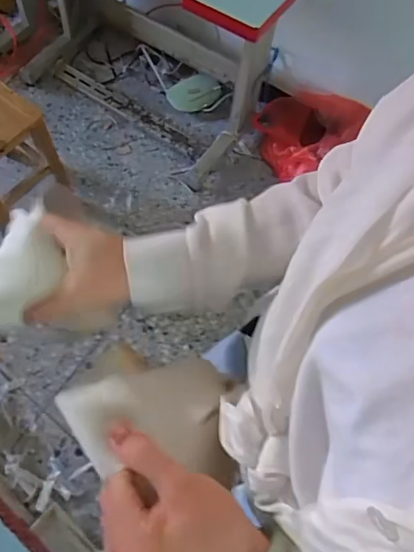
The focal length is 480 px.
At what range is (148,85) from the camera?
181.6cm

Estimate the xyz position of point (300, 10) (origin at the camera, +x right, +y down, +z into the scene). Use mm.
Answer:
(286, -817, 1405)

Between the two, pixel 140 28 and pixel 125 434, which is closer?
pixel 125 434

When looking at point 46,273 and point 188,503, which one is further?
point 46,273

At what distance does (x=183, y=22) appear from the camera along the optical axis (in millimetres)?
1627

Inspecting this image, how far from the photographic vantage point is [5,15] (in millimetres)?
1905

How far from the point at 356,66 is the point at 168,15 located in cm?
67.7

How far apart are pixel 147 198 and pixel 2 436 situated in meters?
0.819

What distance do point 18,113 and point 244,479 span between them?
41.36 inches

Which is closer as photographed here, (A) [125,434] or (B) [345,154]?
(A) [125,434]

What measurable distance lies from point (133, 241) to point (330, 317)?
0.219 meters

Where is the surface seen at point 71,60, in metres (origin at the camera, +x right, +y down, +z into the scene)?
(-0.563, -0.902, 1.851)

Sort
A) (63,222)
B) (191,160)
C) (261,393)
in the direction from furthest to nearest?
(191,160)
(63,222)
(261,393)

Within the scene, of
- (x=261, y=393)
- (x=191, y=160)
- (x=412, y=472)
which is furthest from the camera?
(x=191, y=160)

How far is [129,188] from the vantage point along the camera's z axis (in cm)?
162.5

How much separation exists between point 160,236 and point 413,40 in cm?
141.4

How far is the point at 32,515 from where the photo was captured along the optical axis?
1234 millimetres

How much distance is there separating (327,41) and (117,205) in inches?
33.94

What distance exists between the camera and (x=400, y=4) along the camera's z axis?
1377 mm

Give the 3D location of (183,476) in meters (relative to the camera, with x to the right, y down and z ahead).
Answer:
(-0.018, 0.129, 0.349)

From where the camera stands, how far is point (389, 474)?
9.43 inches

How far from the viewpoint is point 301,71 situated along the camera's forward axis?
62.52 inches

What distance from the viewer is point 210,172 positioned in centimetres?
168.2
